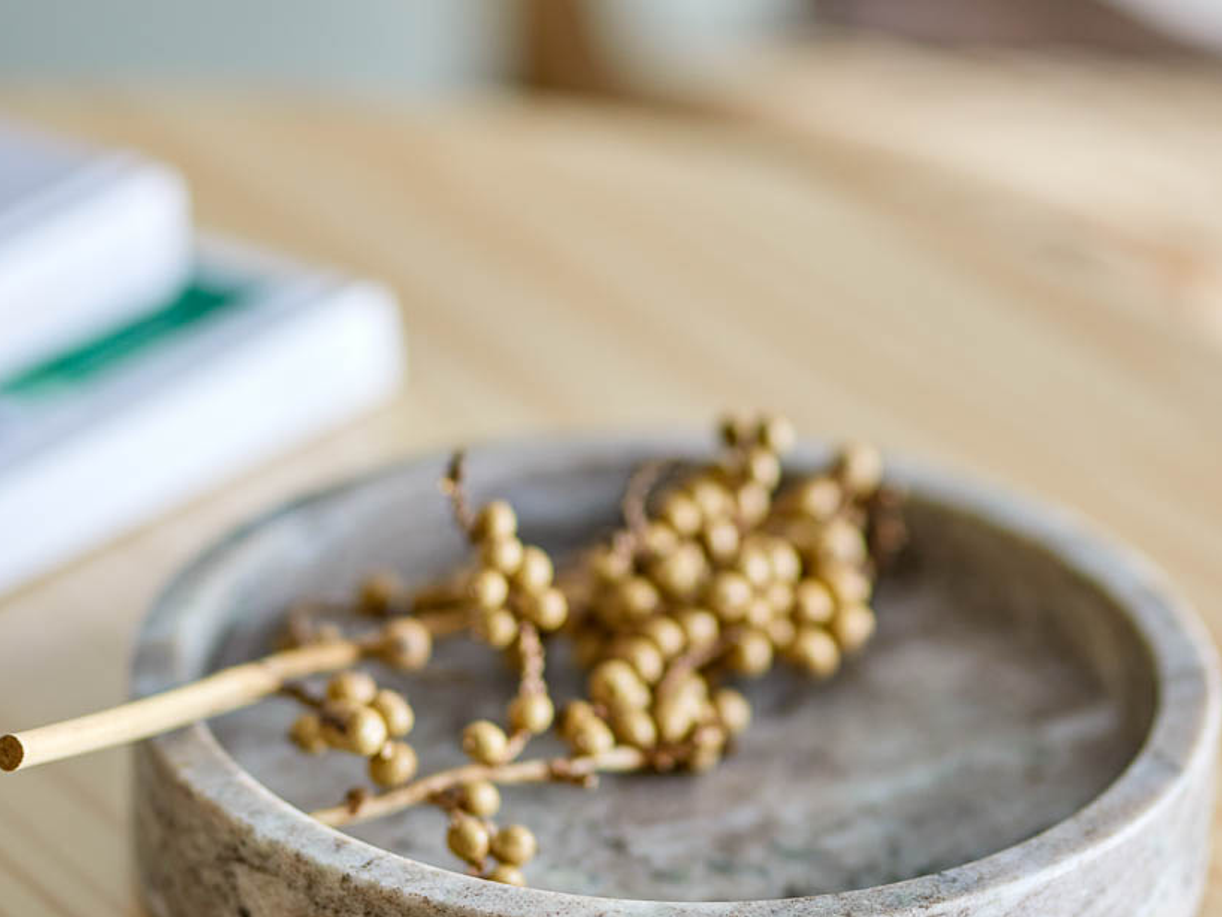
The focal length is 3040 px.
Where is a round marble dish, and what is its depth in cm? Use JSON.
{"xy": [731, 880], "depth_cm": 56.4}
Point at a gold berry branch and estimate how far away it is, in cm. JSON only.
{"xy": [617, 617], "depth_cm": 60.4}
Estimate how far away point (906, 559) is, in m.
0.66
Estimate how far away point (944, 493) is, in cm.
64.8
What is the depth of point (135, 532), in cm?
70.5
